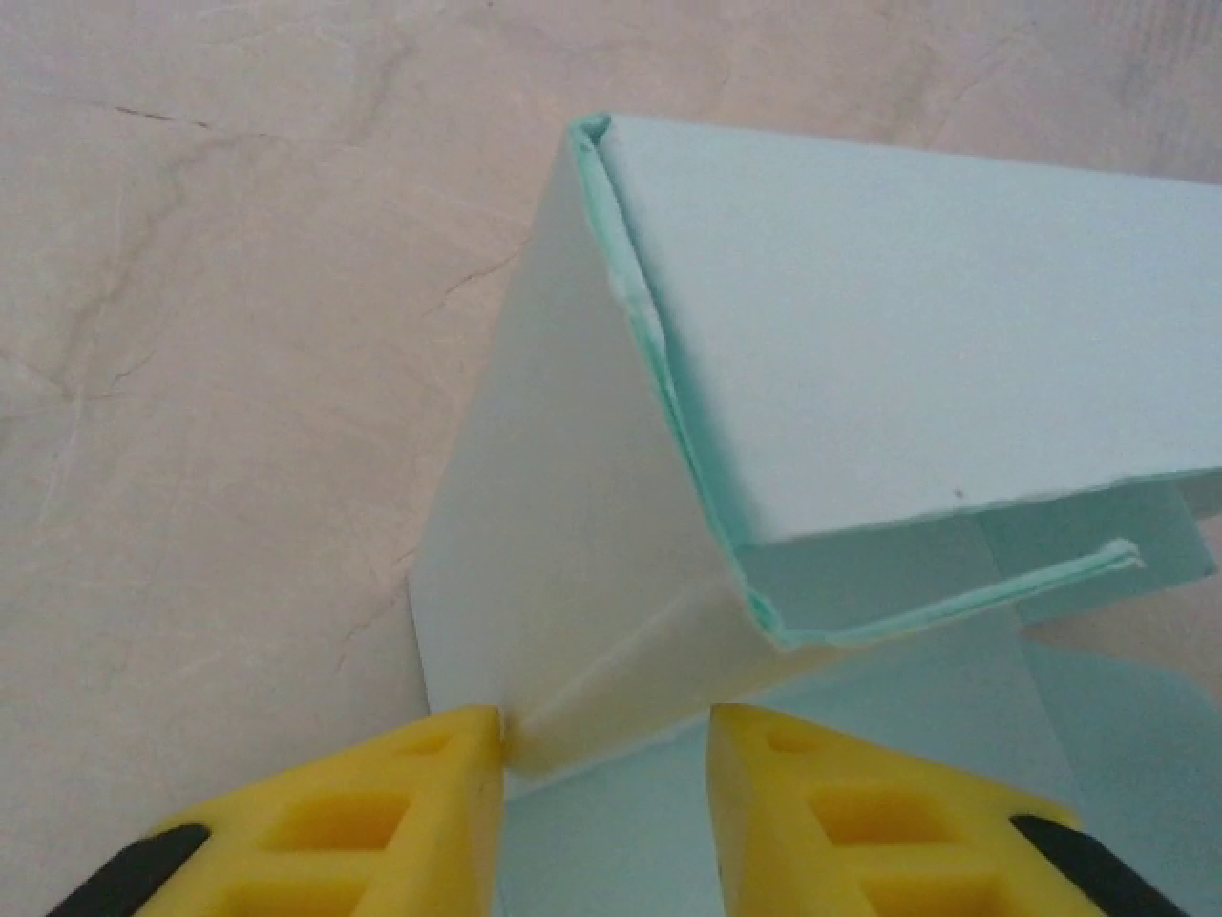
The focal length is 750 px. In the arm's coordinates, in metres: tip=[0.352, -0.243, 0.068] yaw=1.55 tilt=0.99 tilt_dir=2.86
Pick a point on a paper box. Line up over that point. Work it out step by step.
Paper box: pixel (821, 400)
Going straight down, the gripper lands at: (606, 744)
Gap right in the image ≈ -0.003 m
Gap up in the image ≈ 0.018 m
Image right, in the arm's axes = (cos(yaw), sin(yaw)) = (cos(1.55), sin(1.55)) = (0.021, 1.000)
Image up, in the arm's axes = (-sin(yaw), cos(yaw)) = (-1.000, 0.021)
Move = gap right × image right + gap up × image up = -0.003 × (0.021, 1.000) + 0.018 × (-1.000, 0.021) = (-0.018, -0.003) m
Goal = tip + move = (0.352, -0.243) + (-0.018, -0.003) = (0.334, -0.246) m
Distance to move = √((-0.018)² + (-0.003)²) = 0.018 m
Lined up to begin with (within 0.02 m)? 0.018 < 0.02, so yes
